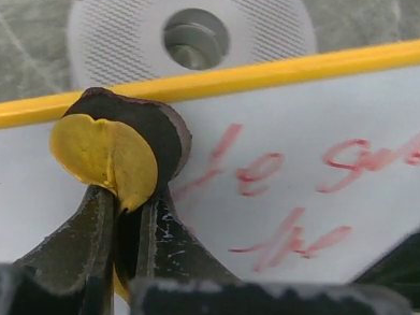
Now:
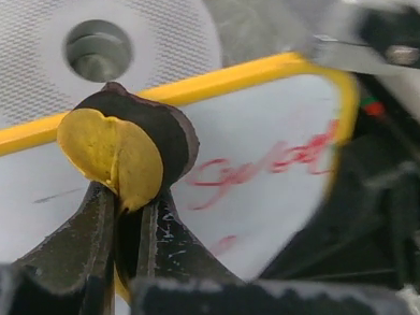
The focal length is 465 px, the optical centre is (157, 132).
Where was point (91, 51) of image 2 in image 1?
[182, 41]
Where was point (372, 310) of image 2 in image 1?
on the gripper
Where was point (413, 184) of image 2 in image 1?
out of view
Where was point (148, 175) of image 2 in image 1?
moved
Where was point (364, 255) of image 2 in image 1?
out of view
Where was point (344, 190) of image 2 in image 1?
out of view
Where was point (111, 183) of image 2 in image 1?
on the gripper
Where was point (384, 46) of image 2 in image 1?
out of view
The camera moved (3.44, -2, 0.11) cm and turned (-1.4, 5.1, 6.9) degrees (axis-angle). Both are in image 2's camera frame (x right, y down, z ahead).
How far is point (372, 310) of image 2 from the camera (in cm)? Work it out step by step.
In image 1: it moves with the camera, so can't triangulate
Depth ≈ 3.2 cm
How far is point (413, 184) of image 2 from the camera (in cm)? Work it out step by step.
In image 1: out of view, so can't triangulate
Depth ≈ 16.2 cm
